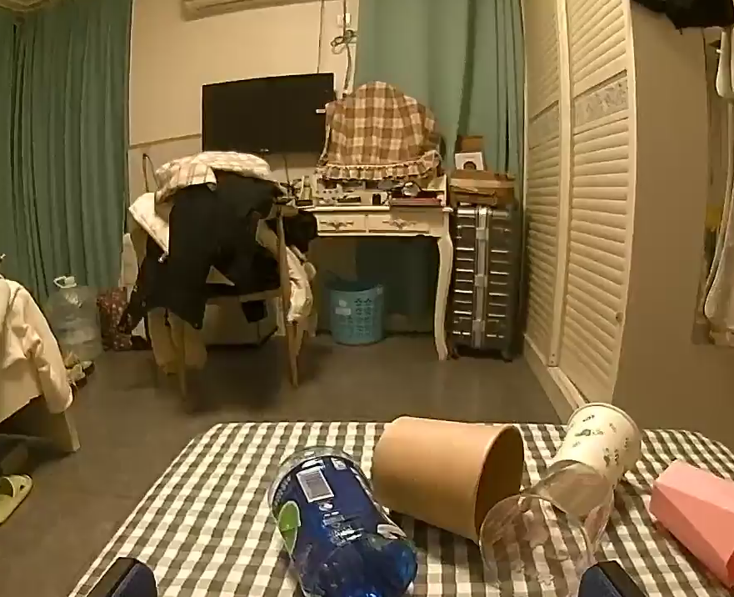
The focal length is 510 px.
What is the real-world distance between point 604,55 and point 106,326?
263.9cm

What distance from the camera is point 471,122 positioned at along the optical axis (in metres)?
2.542

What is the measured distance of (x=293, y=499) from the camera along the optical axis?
29.4cm

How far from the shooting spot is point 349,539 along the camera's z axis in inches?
9.53

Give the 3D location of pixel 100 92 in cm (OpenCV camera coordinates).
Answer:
(-168.2, -143.9, 283.6)

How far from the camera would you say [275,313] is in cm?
249.8

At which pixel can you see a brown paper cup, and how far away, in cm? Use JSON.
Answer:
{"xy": [445, 477], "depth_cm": 30.6}

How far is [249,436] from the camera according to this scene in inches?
19.52

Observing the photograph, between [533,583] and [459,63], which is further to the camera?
[459,63]

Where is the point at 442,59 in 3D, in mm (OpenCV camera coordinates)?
(385, -1282, 2486)

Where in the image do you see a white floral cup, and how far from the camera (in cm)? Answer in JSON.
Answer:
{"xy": [603, 443], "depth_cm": 35.3}

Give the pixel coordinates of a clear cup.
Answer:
(545, 535)

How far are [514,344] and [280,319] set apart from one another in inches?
45.10

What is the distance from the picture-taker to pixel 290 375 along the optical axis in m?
2.150

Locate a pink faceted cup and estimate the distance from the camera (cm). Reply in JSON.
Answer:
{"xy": [716, 523], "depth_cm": 25.9}

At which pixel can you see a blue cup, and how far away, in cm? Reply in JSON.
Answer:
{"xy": [341, 535], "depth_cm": 24.5}

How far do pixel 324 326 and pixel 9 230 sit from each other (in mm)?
2372

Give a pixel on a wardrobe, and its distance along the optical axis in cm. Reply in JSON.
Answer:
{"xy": [595, 139], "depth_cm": 151.9}

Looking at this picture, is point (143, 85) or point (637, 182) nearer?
point (637, 182)

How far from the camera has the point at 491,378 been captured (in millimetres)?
2103

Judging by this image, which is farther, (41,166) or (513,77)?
(41,166)

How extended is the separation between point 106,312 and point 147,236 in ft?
3.572

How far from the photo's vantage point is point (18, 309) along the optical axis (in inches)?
48.37
